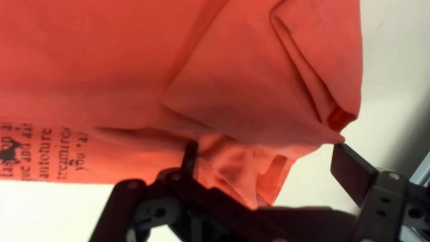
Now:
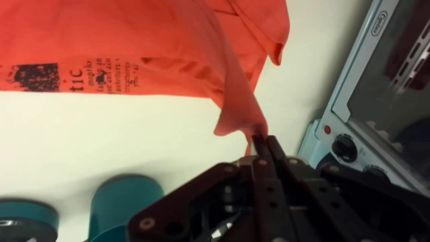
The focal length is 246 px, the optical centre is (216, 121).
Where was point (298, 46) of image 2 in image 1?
[358, 114]
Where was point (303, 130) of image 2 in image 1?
hidden
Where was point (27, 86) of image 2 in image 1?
out of view
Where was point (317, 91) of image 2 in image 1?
hidden
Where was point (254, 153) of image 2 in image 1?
on the gripper
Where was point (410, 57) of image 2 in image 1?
out of view
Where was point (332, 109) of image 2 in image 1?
hidden
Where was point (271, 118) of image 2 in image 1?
hidden
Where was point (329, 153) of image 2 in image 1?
out of view
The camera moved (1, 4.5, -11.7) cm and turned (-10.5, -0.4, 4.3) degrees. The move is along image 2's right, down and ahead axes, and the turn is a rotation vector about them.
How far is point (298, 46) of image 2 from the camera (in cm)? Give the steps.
Match in image 1: (358, 114)
Lens distortion: small
With the camera's turn undone = (358, 114) rotated by (10.5, 0.4, -4.3) degrees = (361, 57)
Disparity in x = 361 - 298 = 63 px
Pixels from centre = 361 - 216 = 145 px
Depth = (focal length * move right - pixels from centre * move ahead) / disparity = (246 * 1 - 145 * (-11.7)) / 63 = (246 - (-1696.5)) / 63 = 1942.5 / 63 = 30.8 cm
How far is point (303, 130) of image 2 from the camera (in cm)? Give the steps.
Match in image 1: hidden, so can't triangulate
Depth by eye: about 42.0 cm
